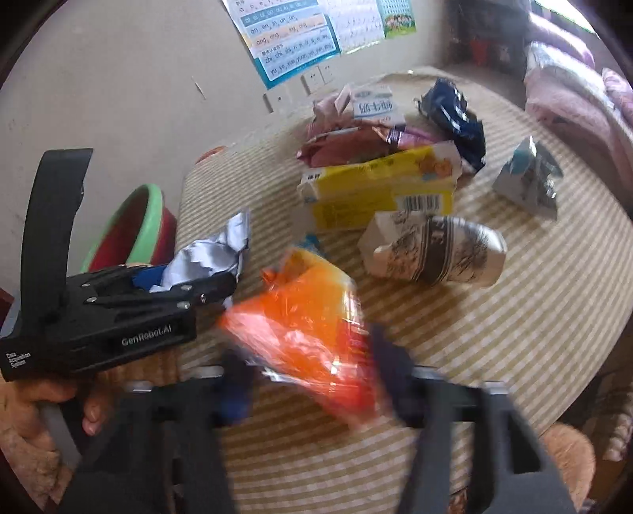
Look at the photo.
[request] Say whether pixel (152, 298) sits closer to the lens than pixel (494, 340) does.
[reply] yep
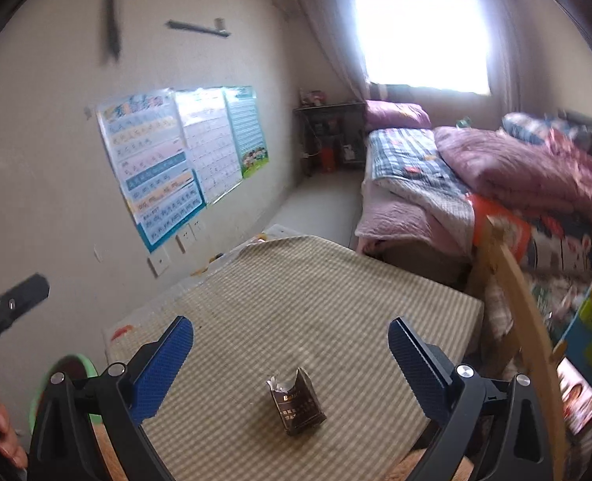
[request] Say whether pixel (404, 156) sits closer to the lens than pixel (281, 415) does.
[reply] nope
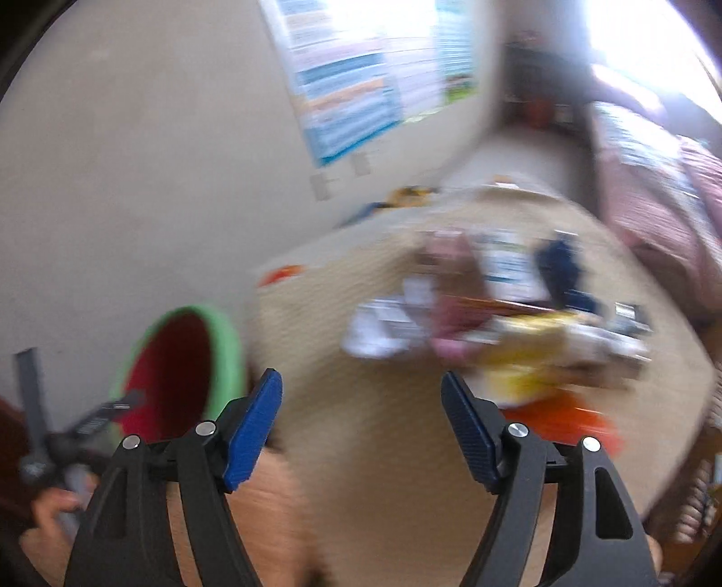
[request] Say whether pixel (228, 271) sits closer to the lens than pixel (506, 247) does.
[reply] nope
